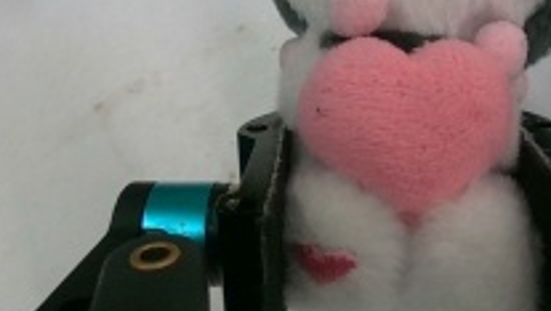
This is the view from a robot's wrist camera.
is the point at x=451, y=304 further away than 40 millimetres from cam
yes
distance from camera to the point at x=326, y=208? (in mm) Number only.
82
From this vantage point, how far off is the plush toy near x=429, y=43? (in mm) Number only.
80
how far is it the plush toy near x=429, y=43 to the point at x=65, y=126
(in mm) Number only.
207
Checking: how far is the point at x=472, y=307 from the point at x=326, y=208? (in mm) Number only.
25
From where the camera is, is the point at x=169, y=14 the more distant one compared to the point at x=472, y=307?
yes
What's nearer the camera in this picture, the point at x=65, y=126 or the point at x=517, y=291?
point at x=517, y=291
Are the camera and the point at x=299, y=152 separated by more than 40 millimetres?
yes
